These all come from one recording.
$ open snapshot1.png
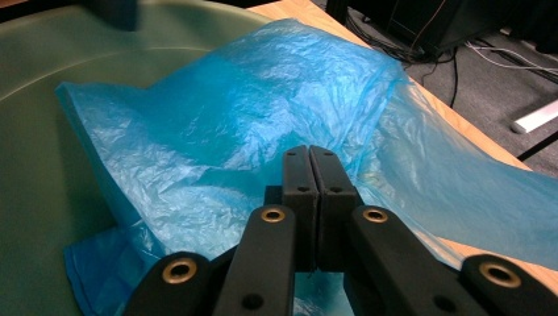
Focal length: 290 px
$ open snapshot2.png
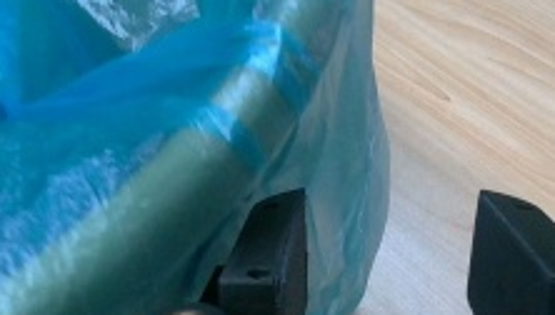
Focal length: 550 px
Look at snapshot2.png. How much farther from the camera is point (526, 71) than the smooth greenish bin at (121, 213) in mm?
262
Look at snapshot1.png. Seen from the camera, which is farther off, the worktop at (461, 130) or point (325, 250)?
worktop at (461, 130)
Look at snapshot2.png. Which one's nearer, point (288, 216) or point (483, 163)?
point (288, 216)
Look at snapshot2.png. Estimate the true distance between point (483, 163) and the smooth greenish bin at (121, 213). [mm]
262
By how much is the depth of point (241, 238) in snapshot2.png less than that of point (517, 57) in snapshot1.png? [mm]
1511
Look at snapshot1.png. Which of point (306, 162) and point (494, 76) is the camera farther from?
point (494, 76)
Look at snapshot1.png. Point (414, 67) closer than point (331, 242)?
No
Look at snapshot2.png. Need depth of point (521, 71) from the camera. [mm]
345
